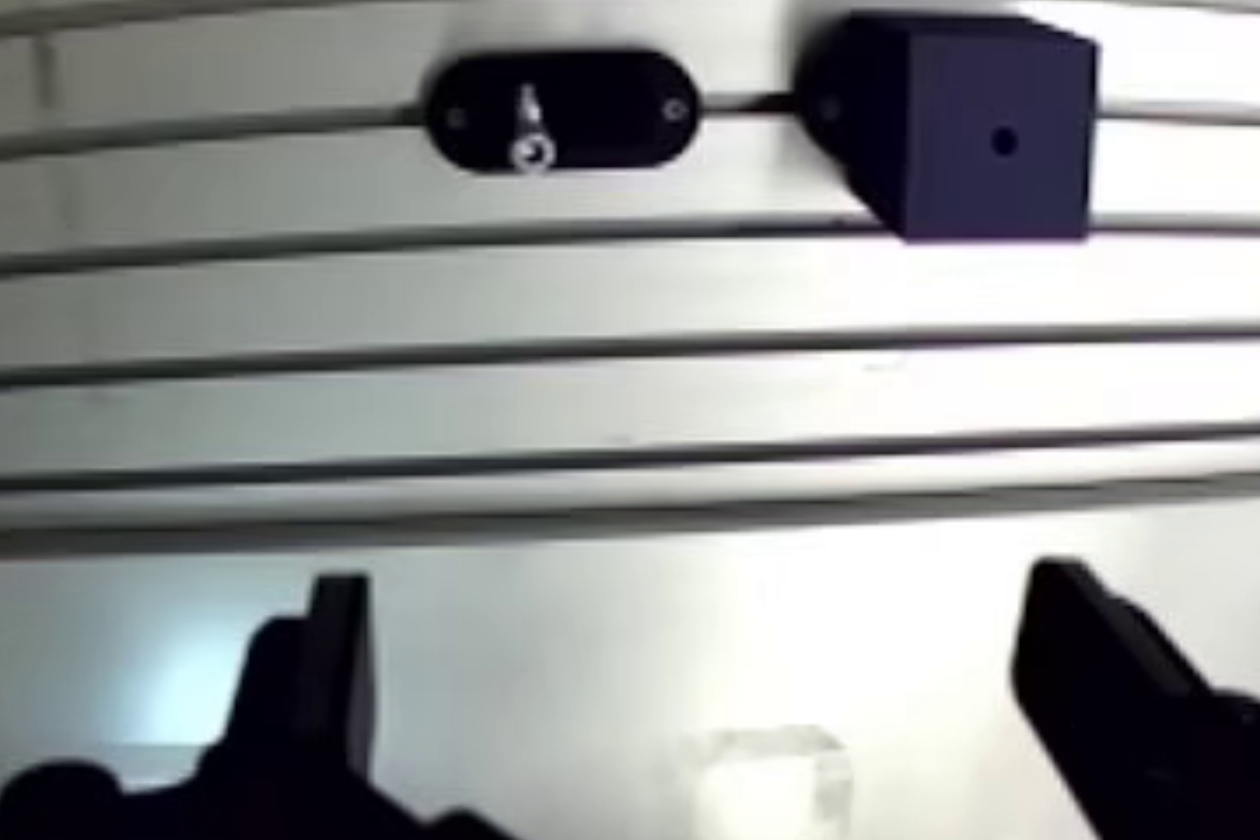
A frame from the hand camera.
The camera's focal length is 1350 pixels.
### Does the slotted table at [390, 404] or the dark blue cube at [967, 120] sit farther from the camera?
The slotted table.

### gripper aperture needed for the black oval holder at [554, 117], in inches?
About 1.8 inches.

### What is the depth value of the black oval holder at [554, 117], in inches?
About 19.3 inches.

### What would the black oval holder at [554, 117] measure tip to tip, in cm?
About 10.5 centimeters.

